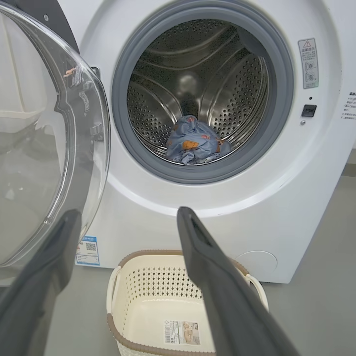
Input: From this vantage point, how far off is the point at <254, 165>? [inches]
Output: 20.2
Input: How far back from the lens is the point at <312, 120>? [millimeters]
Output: 470
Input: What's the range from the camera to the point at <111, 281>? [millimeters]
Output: 442
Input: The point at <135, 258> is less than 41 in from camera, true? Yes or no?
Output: yes
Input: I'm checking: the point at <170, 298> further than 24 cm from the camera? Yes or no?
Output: yes
